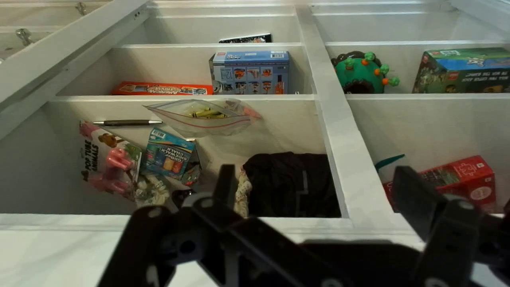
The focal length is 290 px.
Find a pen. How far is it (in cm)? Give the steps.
Location: (114, 122)
Opposite edges: (93, 123), (162, 122)
Size in pixels = √((162 − 93)² + (123 − 122)²) = 69 px
True size ≈ 13.8 cm
Depth = focal length × true size / size in pixels = 290 × 13.8 / 69 = 58.0 cm
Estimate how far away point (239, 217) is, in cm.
10.5
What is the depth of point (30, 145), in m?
0.542
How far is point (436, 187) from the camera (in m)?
0.583
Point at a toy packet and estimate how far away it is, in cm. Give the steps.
Location: (110, 156)
Opposite edges: (80, 152), (139, 170)
Size in pixels = √((139 − 80)² + (170 − 152)²) = 62 px
True size ≈ 13.8 cm
Depth = focal length × true size / size in pixels = 290 × 13.8 / 62 = 64.5 cm
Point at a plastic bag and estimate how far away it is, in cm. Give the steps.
Location: (201, 118)
Opposite edges: (161, 119), (260, 117)
Size in pixels = √((260 − 161)² + (119 − 117)²) = 99 px
True size ≈ 19.3 cm
Depth = focal length × true size / size in pixels = 290 × 19.3 / 99 = 56.5 cm
